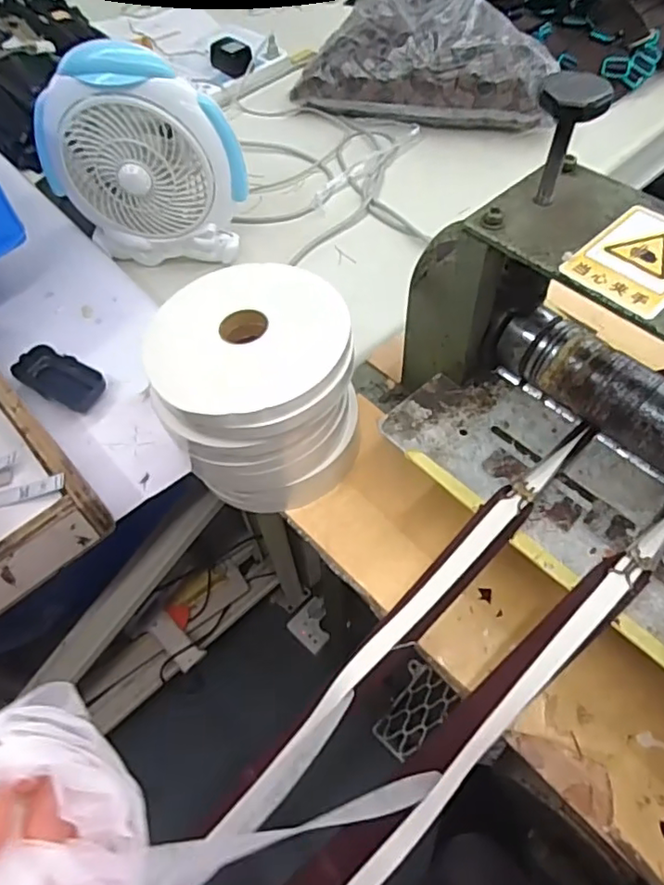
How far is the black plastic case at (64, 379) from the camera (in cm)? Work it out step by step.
Edges: (20, 355), (98, 401)
Actual size ≈ 10.0 cm
Apparent size = √((98 - 20)² + (401 - 355)²) = 91 px
Focal length ≈ 590 px
Distance = focal length · actual size / apparent size = 590 · 10.0 / 91 = 64.8 cm
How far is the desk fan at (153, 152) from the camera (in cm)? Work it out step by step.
Edges: (139, 45), (139, 264)
Actual size ≈ 27.8 cm
Apparent size = 264 - 45 = 219 px
Distance = focal length · actual size / apparent size = 590 · 27.8 / 219 = 74.9 cm
